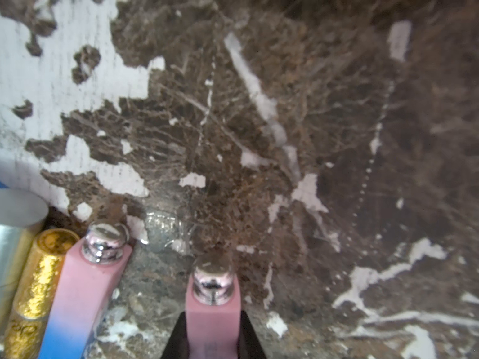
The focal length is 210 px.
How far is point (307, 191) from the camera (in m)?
0.087
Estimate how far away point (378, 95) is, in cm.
7.5
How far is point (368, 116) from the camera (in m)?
0.078
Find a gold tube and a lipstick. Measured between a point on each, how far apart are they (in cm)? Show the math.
Gold tube: pixel (52, 243), depth ≈ 8.9 cm
Lipstick: pixel (96, 261), depth ≈ 8.3 cm
Offset in the image plane ≈ 2.3 cm
Depth offset = 8.9 − 8.3 = 0.6 cm
Distance = √(offset in the image plane² + depth offset²) = √(2.3² + 0.6²) = 2.4 cm
